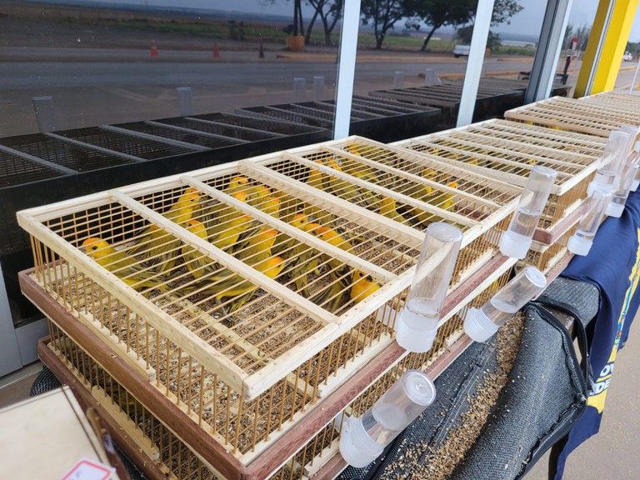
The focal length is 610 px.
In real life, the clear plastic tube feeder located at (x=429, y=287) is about 0.133 meters long.
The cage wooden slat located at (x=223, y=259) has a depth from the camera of 0.612 meters.
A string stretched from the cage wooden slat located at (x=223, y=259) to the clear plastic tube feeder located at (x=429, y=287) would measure 0.210 meters.
